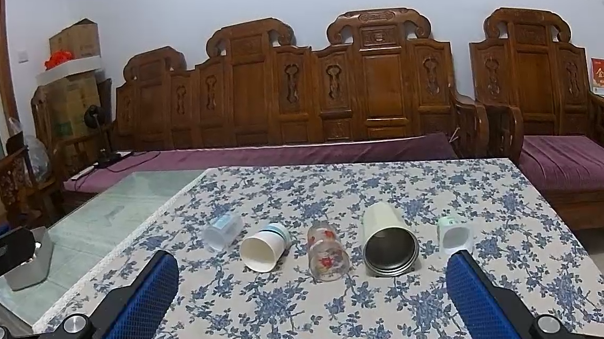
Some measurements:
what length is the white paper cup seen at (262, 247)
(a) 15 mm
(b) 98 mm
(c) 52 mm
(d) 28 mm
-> (b)
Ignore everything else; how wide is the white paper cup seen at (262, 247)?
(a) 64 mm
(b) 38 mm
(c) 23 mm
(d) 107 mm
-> (a)
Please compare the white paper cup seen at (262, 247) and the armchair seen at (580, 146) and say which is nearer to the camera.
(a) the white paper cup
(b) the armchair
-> (a)
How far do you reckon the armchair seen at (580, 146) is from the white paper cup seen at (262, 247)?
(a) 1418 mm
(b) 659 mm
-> (a)
